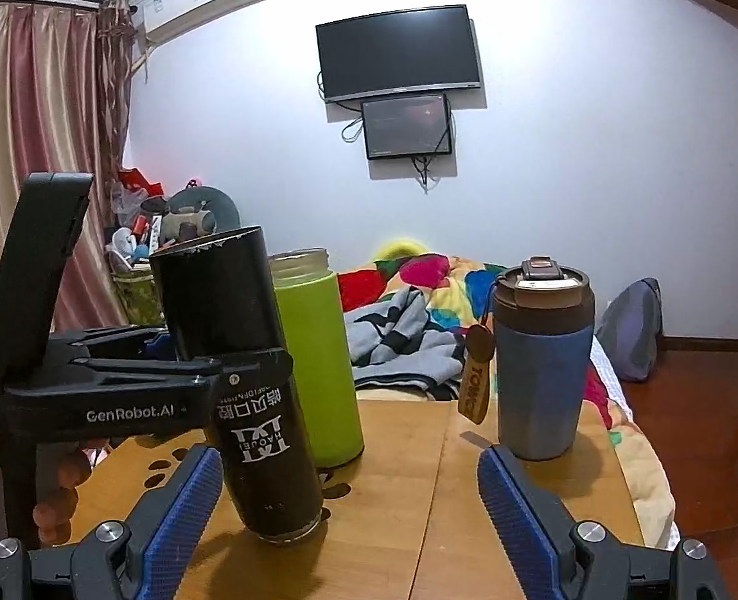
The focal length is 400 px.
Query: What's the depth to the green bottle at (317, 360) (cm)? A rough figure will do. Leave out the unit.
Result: 30
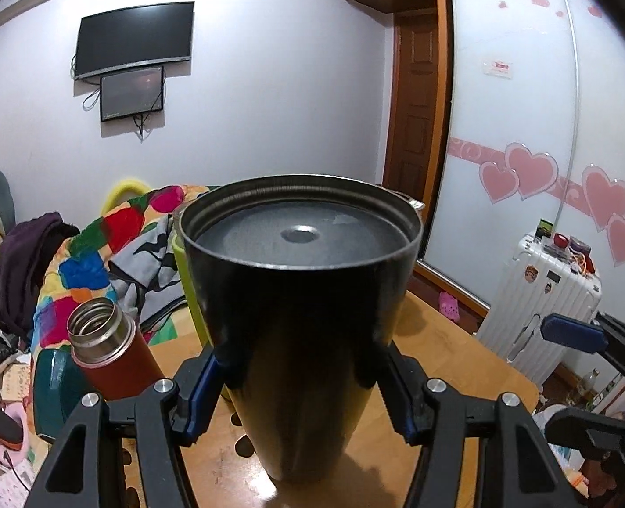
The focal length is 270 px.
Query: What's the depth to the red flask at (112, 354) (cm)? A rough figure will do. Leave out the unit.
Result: 13
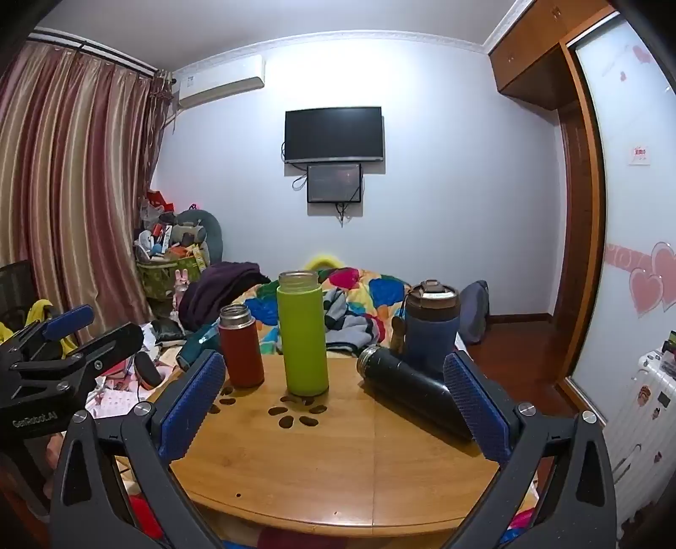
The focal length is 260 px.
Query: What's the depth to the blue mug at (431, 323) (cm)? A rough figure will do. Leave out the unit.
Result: 33
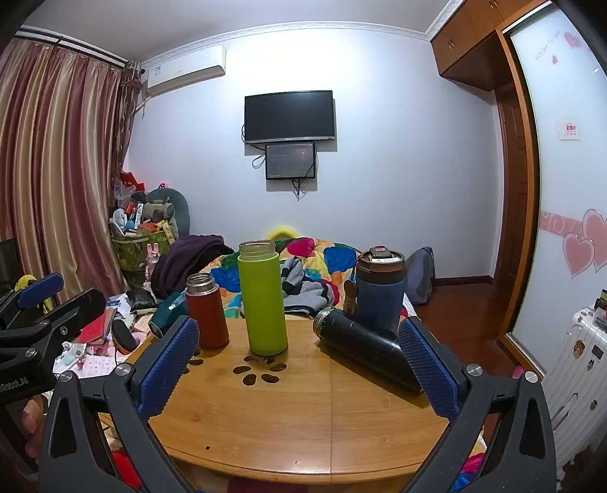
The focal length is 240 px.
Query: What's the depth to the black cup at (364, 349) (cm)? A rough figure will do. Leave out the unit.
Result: 30
